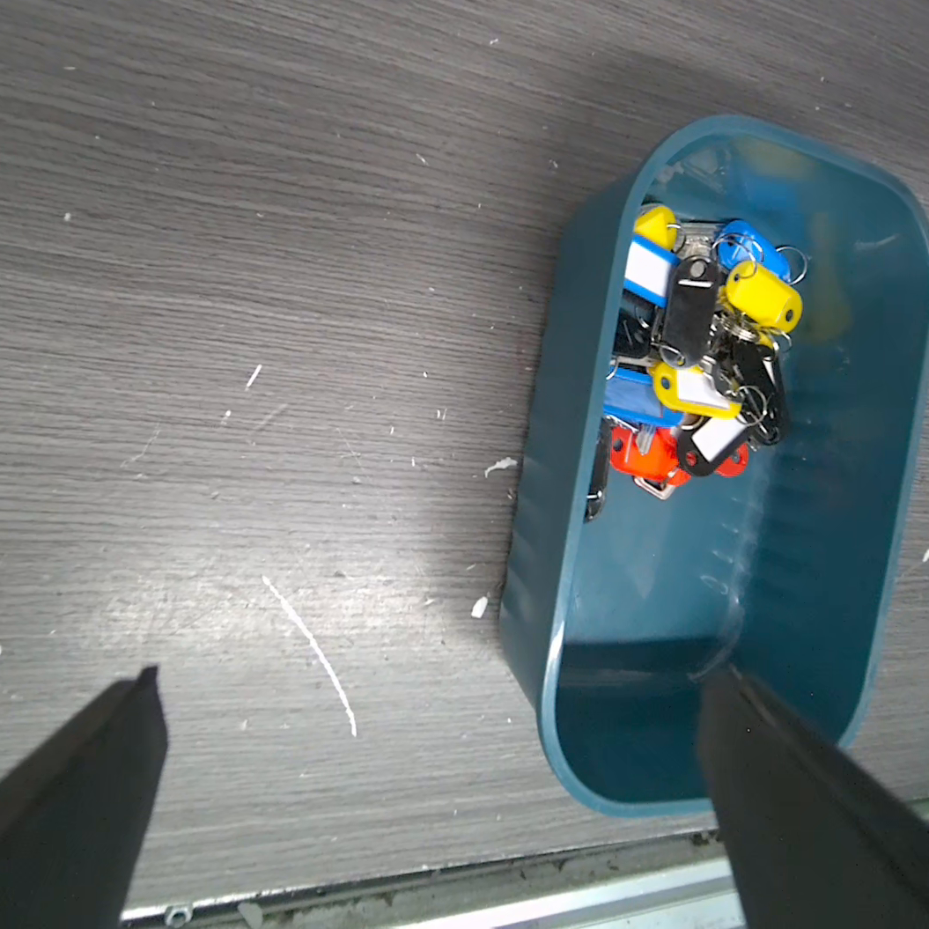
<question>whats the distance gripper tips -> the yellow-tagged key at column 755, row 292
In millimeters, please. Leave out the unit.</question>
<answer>268</answer>
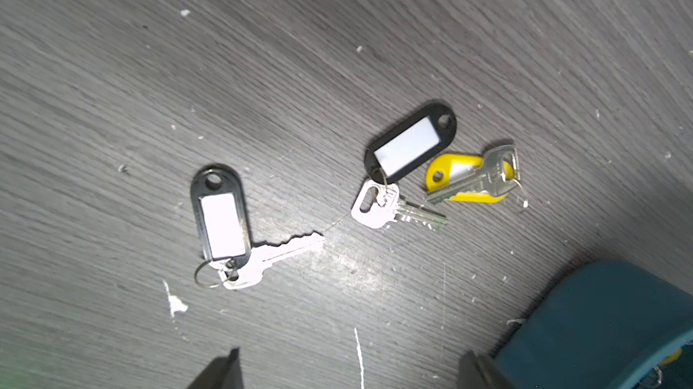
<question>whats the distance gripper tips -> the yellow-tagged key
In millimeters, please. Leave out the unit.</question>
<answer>113</answer>
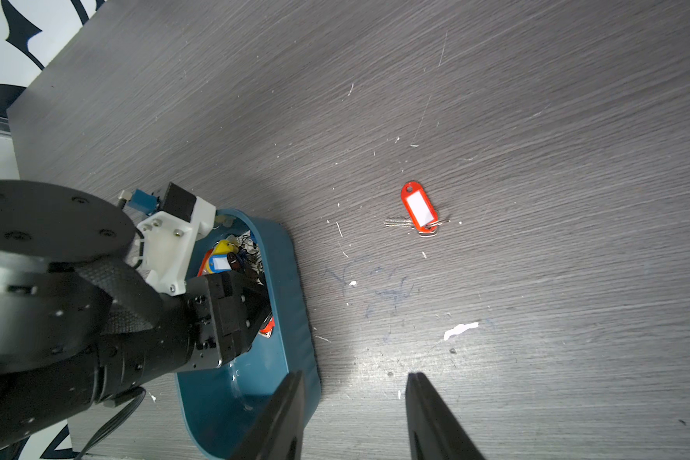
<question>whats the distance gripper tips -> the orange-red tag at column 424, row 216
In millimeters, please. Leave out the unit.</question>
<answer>174</answer>
